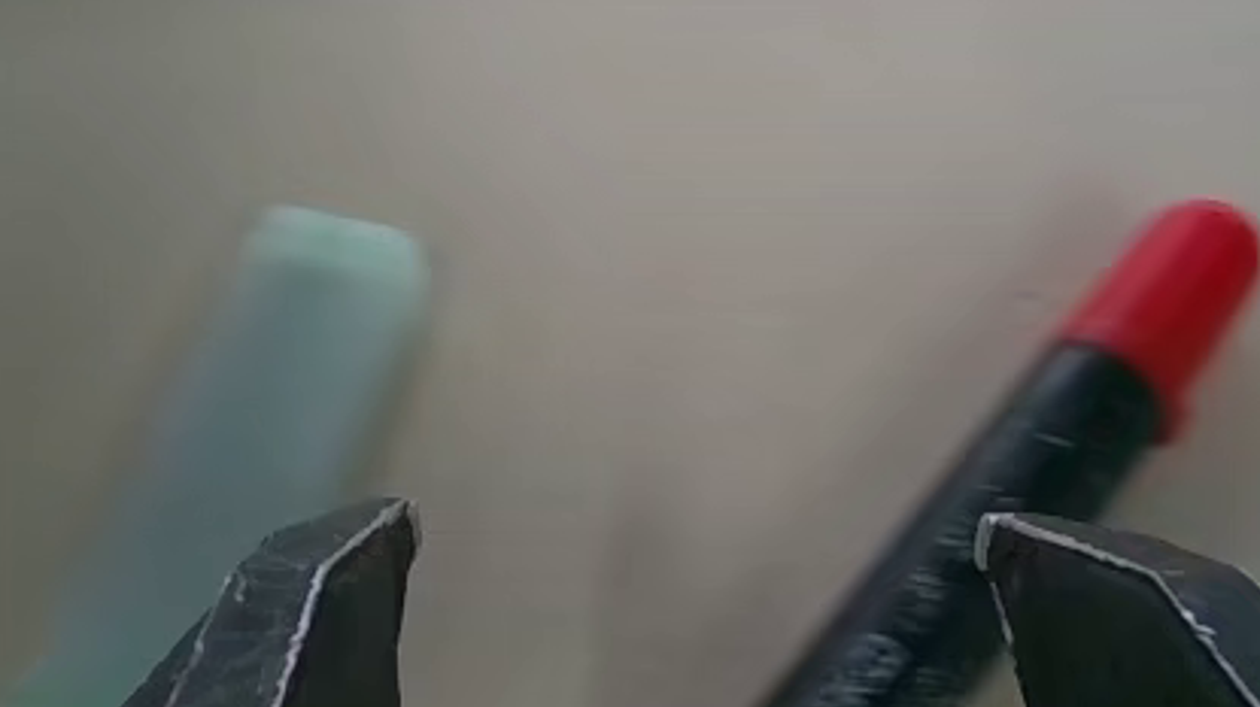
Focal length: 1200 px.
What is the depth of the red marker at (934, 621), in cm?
12.4
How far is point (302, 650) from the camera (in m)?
0.07
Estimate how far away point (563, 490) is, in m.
0.15
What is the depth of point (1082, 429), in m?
0.14
